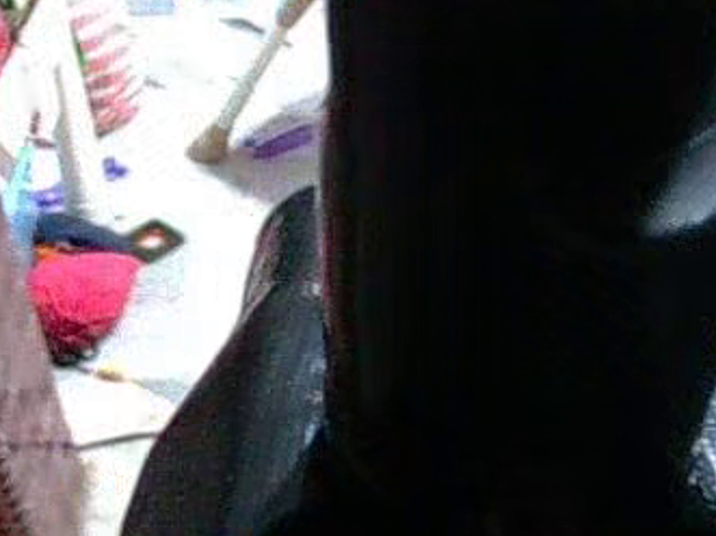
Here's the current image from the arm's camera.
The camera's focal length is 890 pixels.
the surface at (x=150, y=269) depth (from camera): 1.30 metres
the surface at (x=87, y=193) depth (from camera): 1.31 metres
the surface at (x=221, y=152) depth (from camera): 1.51 metres
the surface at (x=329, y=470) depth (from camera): 0.06 metres
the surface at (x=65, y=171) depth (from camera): 1.27 metres
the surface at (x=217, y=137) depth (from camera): 1.48 metres
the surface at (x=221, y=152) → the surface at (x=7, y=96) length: 0.60 metres
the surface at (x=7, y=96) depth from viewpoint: 0.92 metres
